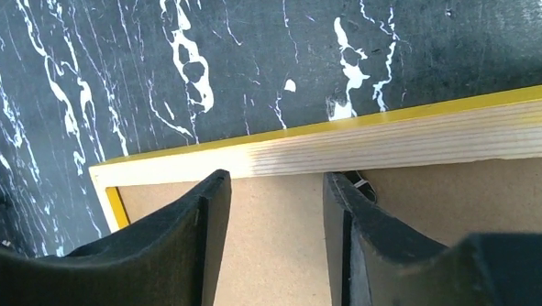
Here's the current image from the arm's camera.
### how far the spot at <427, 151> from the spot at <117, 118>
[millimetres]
I'd say 214 millimetres.

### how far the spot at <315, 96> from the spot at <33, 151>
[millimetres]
I'd say 348 millimetres.

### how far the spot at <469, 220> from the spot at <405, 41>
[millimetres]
I'd say 62 millimetres.

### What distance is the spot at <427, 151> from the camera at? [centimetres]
It's 11.9 centimetres away.

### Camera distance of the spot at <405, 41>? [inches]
Estimated at 5.0 inches.

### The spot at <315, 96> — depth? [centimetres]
15.8 centimetres from the camera.

